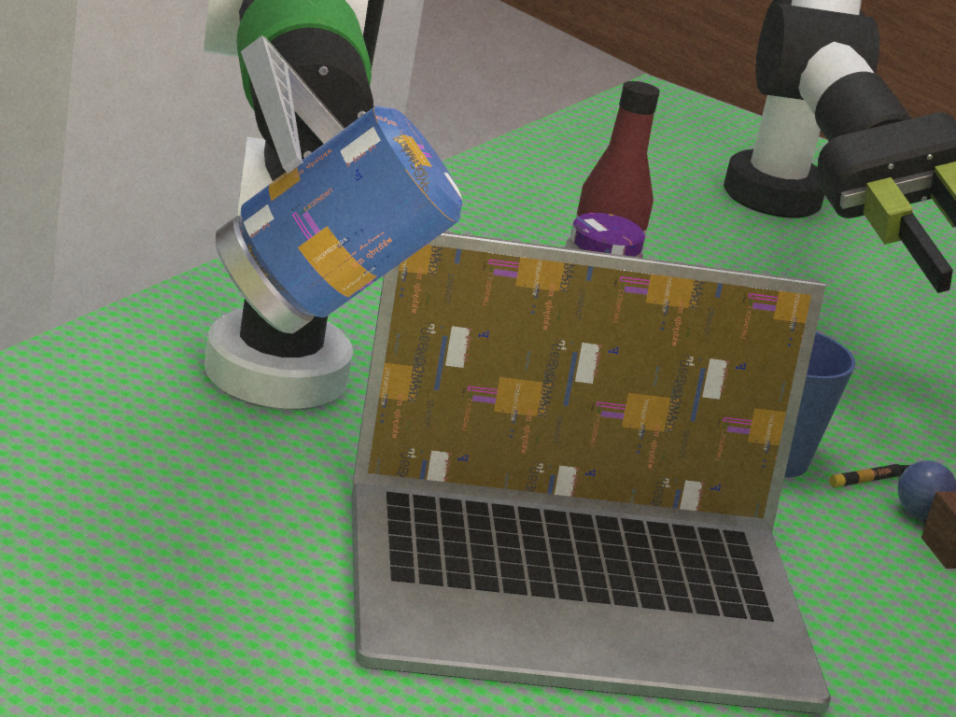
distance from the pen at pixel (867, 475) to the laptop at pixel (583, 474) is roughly 0.27 metres
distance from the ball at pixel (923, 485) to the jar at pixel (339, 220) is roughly 0.73 metres
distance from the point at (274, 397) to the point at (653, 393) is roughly 0.29 metres
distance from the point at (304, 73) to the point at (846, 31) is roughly 0.79 metres
